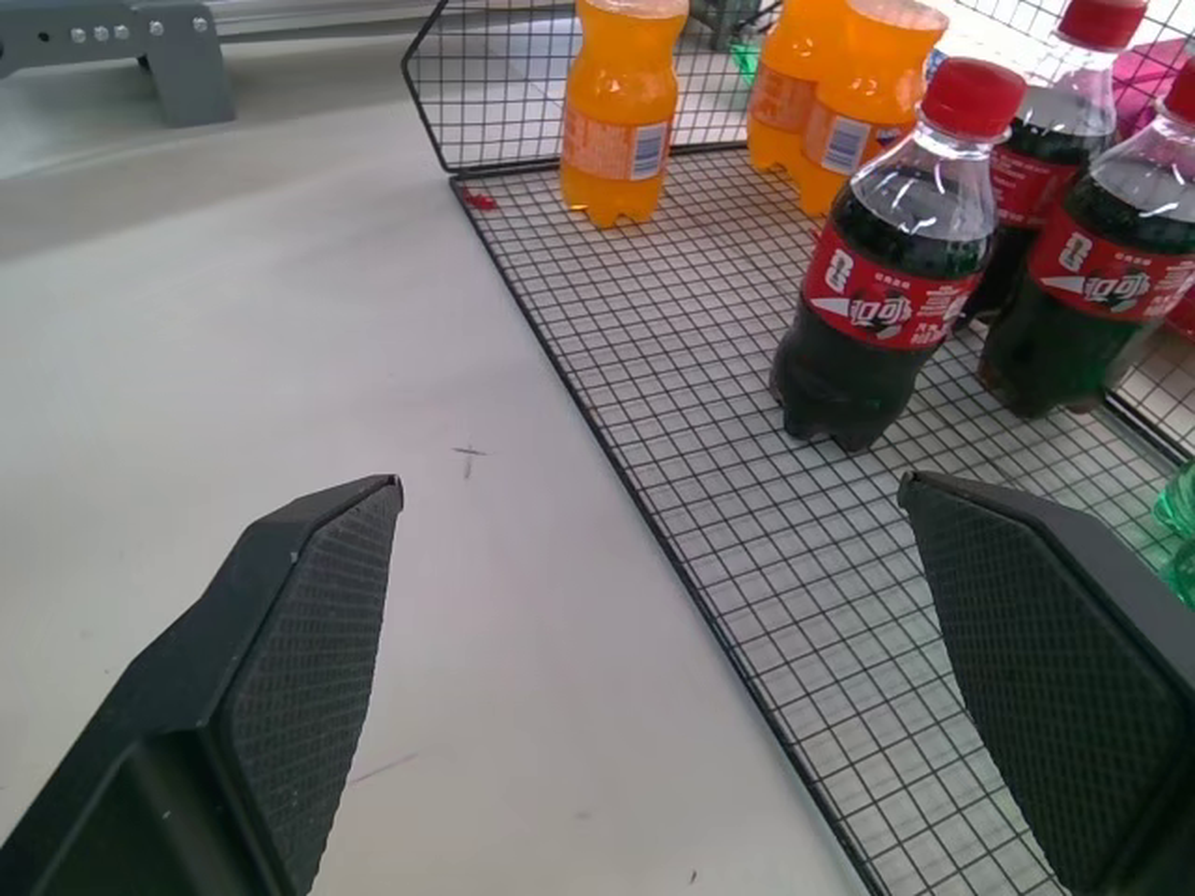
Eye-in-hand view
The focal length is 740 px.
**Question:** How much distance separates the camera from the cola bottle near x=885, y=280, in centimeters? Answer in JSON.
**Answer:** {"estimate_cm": 27.6}

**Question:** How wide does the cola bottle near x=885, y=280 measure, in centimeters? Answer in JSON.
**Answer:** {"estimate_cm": 6.1}

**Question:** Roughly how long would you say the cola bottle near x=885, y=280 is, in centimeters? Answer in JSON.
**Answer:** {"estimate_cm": 15.4}

